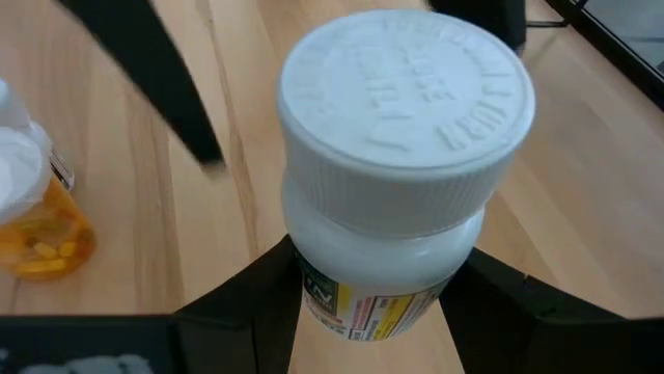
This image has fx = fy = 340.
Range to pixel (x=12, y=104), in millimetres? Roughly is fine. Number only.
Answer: 136
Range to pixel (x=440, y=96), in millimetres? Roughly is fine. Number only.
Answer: 54
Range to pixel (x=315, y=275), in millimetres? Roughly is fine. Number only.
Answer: 77
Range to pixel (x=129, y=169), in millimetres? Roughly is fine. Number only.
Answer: 205
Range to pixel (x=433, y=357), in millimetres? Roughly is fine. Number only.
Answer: 183
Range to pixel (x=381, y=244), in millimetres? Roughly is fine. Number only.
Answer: 64
